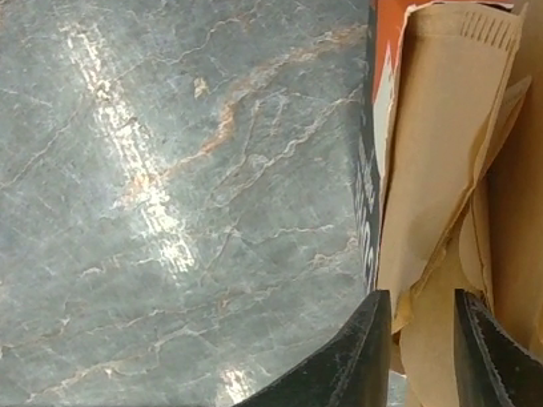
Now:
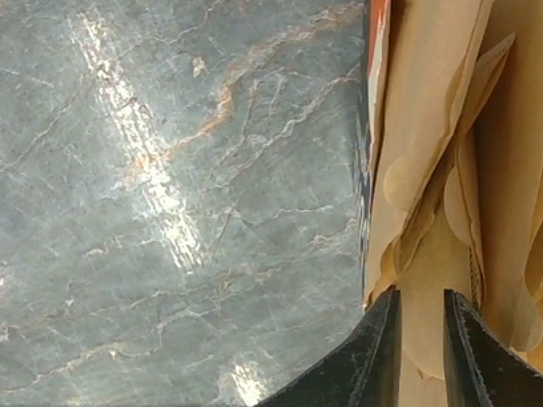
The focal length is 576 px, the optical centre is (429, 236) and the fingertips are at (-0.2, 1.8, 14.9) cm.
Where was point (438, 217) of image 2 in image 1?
[449, 254]
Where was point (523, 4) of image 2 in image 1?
[540, 50]
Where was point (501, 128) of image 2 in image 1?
[514, 171]
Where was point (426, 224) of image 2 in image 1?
[437, 260]
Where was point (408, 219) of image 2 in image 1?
[426, 266]
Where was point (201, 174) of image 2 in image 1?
[201, 194]
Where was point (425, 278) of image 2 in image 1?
[432, 312]
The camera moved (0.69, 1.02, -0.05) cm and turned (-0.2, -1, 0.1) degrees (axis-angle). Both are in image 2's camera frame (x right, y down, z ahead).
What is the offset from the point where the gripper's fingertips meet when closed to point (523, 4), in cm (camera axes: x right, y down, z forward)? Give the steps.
Same point in image 1: (540, 50)
Lens distortion: small
Without the rotation = (540, 50) rotated by (0.2, 1, -0.1) degrees = (550, 47)
Disparity in y = 47 − 4 = 43 px
Pixels from centre = 47 − 236 = -189 px
Depth = (focal length × move down − pixels from centre × move ahead) ÷ disparity = (576 × 1.02 − (-189) × (-0.05)) ÷ 43 = (587.52 − 9.45) ÷ 43 = 578.07 ÷ 43 = 13.4 cm
Right of the camera = (x − centre x) × depth ÷ focal length = (523 − 429) × 13.4 ÷ 576 = 2.2 cm
Down from the camera = (y − centre y) × depth ÷ focal length = (4 − 236) × 13.4 ÷ 576 = -5.4 cm
Offset = (right, down, depth) − fingertips = (2.2, -5.4, 13.4) − (-0.2, 1.8, 14.9) = (2.4, -7.2, -1.5) cm
Between the fingers? no
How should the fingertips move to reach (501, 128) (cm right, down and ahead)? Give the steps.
Same point in image 1: (514, 171)
Lens distortion: small
Without the rotation = (514, 171) rotated by (0.2, 1, -0.1) degrees = (524, 169)
Disparity in y = 169 − 128 = 41 px
Pixels from centre = 169 − 236 = -67 px
Depth = (focal length × move down − pixels from centre × move ahead) ÷ disparity = (576 × 1.02 − (-67) × (-0.05)) ÷ 41 = (587.52 − 3.35) ÷ 41 = 584.17 ÷ 41 = 14.2 cm
Right of the camera = (x − centre x) × depth ÷ focal length = (501 − 429) × 14.2 ÷ 576 = 1.8 cm
Down from the camera = (y − centre y) × depth ÷ focal length = (128 − 236) × 14.2 ÷ 576 = -2.7 cm
Offset = (right, down, depth) − fingertips = (1.8, -2.7, 14.2) − (-0.2, 1.8, 14.9) = (2.0, -4.5, -0.7) cm
Between the fingers? no
